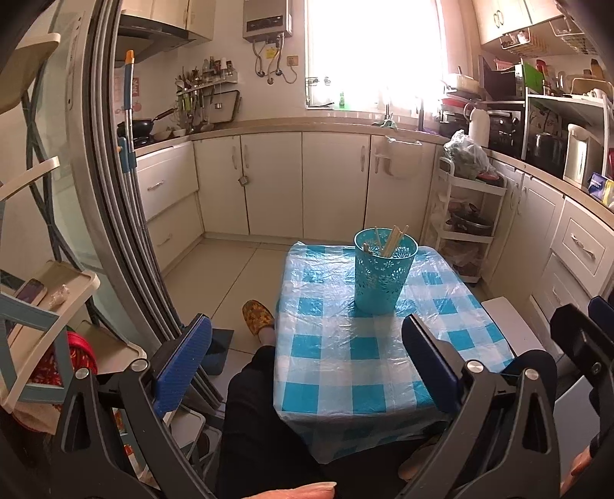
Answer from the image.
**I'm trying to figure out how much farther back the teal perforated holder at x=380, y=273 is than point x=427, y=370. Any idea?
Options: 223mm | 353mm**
353mm

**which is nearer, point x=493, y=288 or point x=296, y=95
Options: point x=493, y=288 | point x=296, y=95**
point x=493, y=288

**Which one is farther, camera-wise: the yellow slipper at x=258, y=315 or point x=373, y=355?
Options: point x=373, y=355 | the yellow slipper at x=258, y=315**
the yellow slipper at x=258, y=315

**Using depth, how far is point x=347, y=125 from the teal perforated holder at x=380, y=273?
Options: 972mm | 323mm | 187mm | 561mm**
972mm

